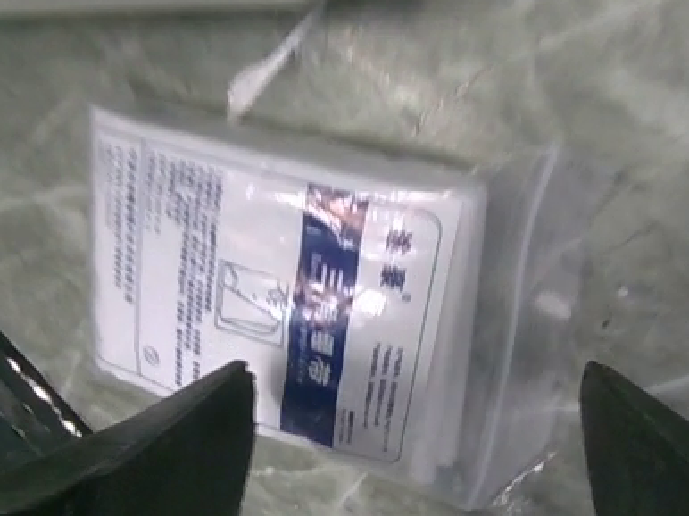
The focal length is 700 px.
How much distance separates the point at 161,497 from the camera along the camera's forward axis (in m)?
0.10

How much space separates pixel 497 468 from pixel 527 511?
0.53 inches

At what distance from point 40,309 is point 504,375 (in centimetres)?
13.8

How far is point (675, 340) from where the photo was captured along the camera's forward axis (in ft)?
0.47

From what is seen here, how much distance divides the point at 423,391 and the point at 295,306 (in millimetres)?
33

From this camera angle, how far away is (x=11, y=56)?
0.651 ft

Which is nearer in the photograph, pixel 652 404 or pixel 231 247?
pixel 652 404

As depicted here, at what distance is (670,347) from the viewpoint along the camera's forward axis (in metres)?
0.14

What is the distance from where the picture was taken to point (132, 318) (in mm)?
175

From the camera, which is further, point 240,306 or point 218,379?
point 240,306

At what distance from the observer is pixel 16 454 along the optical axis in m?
0.24

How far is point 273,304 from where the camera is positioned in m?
0.15

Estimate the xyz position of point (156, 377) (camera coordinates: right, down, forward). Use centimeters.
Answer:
(-4.5, 2.9, 17.6)

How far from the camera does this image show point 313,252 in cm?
14.7

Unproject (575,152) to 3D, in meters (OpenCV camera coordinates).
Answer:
(0.049, -0.022, 0.144)

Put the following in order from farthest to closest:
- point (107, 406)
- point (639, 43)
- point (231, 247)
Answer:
point (107, 406), point (231, 247), point (639, 43)

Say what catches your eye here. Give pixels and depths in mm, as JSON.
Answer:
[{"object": "white-and-blue packet", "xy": [304, 304], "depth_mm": 151}]

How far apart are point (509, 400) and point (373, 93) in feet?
0.26
